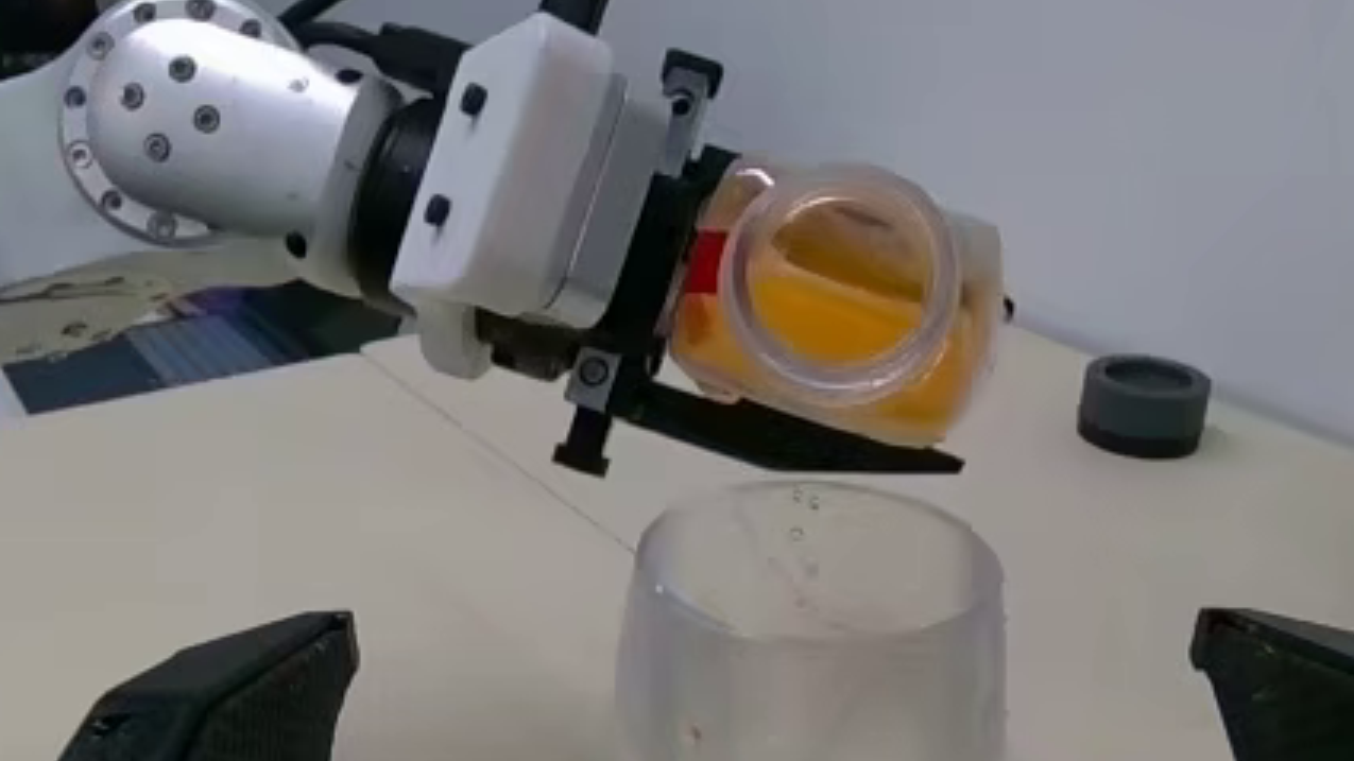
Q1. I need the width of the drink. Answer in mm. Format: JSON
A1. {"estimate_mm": 58}

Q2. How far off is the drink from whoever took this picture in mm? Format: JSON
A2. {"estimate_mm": 227}

